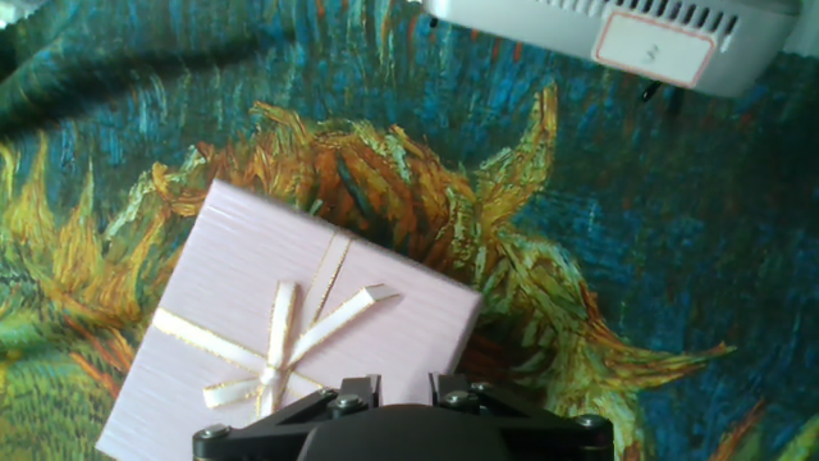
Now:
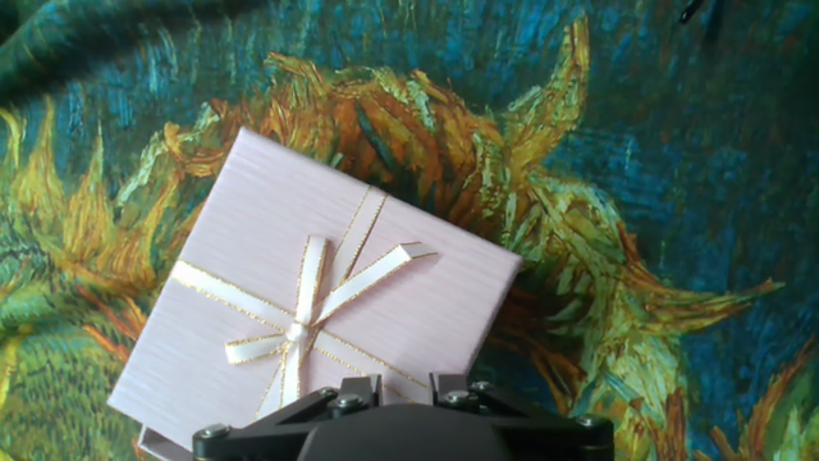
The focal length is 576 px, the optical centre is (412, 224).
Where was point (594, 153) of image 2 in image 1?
[559, 214]
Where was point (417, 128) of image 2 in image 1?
[394, 180]
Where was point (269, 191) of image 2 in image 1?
[245, 244]
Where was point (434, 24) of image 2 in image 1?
[412, 84]
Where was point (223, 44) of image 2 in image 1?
[211, 90]
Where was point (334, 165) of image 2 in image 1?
[313, 211]
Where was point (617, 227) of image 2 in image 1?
[579, 285]
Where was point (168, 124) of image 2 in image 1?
[156, 164]
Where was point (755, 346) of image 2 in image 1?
[708, 405]
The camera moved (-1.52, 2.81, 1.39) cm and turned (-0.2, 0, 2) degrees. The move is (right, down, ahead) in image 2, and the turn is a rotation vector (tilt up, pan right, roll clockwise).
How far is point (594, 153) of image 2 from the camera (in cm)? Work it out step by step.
Match in image 1: (559, 214)
Lens distortion: small
Without the rotation = (559, 214) rotated by (0.2, 0, -2) degrees = (559, 207)
Shift in y = 207 − 153 = 54 px
Pixels from centre = 207 − 224 = -17 px
Depth = (focal length × move down − pixels from centre × move ahead) ÷ shift = (576 × 2.81 − (-17) × 1.39) ÷ 54 = (1618.56 − (-23.63)) ÷ 54 = 1642.19 ÷ 54 = 30.4 cm
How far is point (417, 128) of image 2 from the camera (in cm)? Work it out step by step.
Match in image 1: (394, 180)
Lens distortion: small
Without the rotation = (394, 180) rotated by (0.2, 0, -2) degrees = (392, 179)
Shift in y = 179 − 128 = 51 px
Pixels from centre = 179 − 224 = -45 px
Depth = (focal length × move down − pixels from centre × move ahead) ÷ shift = (576 × 2.81 − (-45) × 1.39) ÷ 51 = (1618.56 − (-62.55)) ÷ 51 = 1681.11 ÷ 51 = 33.0 cm
